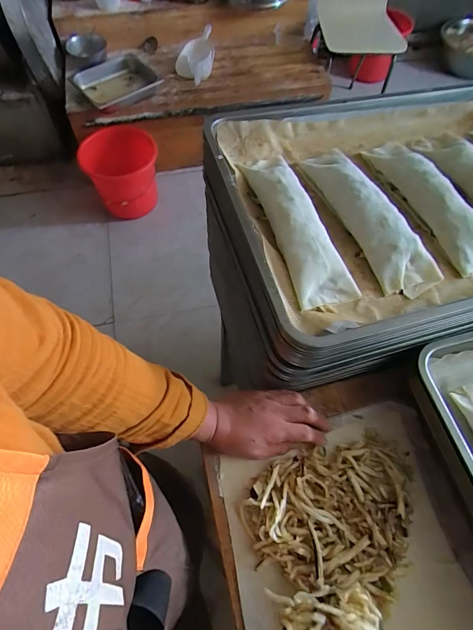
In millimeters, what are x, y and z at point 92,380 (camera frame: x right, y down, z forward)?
(-128, 58, 317)

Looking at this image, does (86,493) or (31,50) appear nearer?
(86,493)

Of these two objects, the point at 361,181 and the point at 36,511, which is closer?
the point at 36,511

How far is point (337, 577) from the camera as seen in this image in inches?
15.77

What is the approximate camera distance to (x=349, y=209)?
49.2cm

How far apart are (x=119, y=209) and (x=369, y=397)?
1.486 m

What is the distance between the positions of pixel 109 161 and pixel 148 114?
0.847ft

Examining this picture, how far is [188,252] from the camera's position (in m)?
1.628

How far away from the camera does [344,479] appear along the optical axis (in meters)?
0.450

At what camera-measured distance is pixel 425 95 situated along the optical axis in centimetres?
63.2

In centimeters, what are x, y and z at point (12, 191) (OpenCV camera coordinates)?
(-116.2, -64.4, 185.5)

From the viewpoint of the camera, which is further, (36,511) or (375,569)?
(375,569)

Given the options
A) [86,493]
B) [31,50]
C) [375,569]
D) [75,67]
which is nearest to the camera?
[86,493]

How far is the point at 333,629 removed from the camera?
340mm

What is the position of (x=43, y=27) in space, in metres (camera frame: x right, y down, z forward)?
(-0.773, -1.150, 1.429)

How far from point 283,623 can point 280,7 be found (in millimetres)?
2040

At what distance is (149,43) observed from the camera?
5.402 ft

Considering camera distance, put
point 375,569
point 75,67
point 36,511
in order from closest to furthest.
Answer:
1. point 36,511
2. point 375,569
3. point 75,67

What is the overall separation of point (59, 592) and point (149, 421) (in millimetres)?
223

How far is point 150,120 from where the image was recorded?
1.502 meters

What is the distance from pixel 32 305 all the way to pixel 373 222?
405 mm

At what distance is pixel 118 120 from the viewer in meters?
1.505

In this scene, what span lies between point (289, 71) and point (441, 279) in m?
1.642
